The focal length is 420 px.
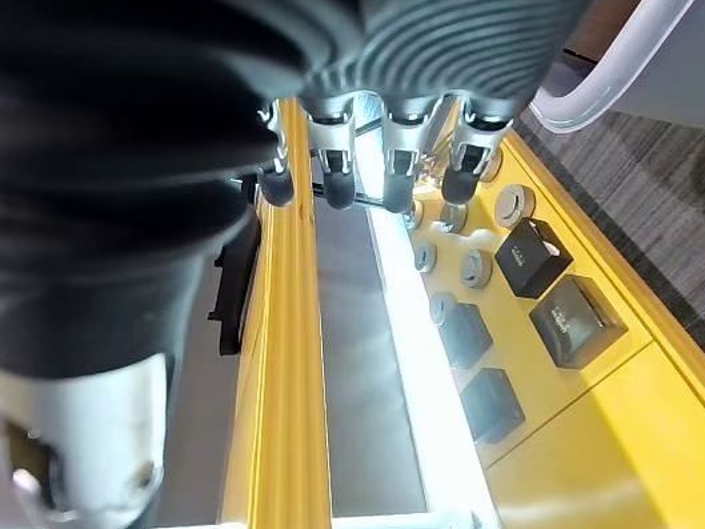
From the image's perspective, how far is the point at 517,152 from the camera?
79.4 cm

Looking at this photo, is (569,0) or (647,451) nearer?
(569,0)

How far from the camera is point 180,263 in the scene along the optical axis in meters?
0.064

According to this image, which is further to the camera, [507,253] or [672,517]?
[507,253]

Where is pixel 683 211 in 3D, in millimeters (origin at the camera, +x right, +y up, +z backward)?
(532, 86, -689)

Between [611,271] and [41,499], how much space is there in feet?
2.205

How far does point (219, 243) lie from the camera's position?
70 millimetres

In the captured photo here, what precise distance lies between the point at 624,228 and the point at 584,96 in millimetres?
514

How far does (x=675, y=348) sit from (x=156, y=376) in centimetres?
62.4

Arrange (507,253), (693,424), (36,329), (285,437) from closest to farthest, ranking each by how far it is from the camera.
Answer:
(36,329) < (285,437) < (693,424) < (507,253)

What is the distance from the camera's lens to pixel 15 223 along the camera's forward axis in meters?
0.050

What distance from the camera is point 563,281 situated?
0.619m

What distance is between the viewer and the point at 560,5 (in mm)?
77

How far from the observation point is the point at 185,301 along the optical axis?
2.79 inches

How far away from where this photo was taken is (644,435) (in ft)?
1.746

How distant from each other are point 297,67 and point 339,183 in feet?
0.352

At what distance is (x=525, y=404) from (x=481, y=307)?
0.203 m

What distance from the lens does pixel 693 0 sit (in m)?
0.309

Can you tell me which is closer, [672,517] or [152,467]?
[152,467]

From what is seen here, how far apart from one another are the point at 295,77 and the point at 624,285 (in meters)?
0.638

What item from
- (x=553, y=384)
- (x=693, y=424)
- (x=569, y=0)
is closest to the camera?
(x=569, y=0)

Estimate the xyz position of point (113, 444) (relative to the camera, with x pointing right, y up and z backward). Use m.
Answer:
(-0.040, -0.030, -0.068)

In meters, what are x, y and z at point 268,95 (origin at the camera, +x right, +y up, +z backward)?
(-0.013, 0.027, -0.066)
